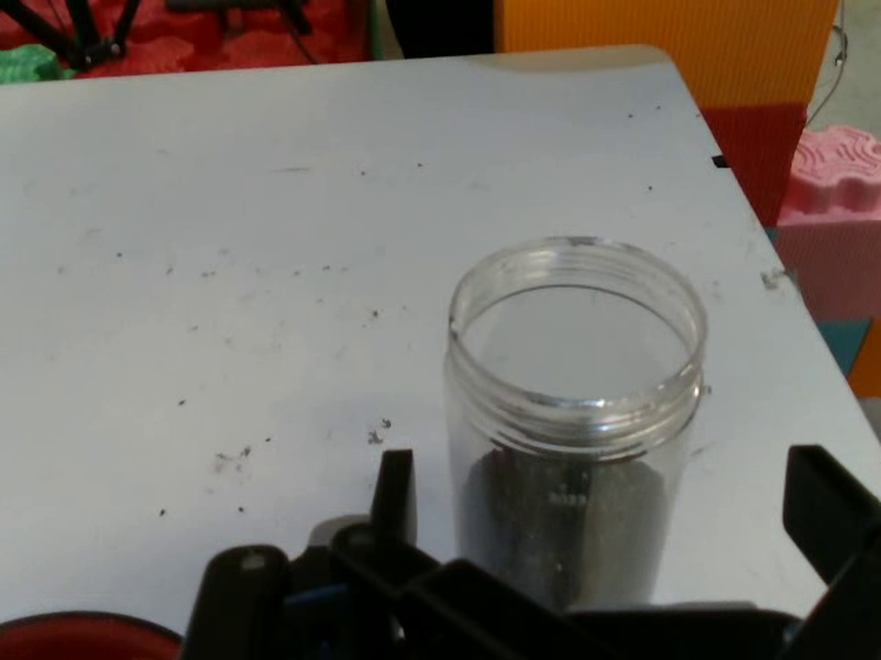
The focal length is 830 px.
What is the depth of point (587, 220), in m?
0.525
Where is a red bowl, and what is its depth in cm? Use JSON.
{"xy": [72, 635], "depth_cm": 27.7}
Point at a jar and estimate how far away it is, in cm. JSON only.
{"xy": [573, 371], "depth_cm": 22.0}
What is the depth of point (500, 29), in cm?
76.6
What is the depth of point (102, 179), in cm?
59.1
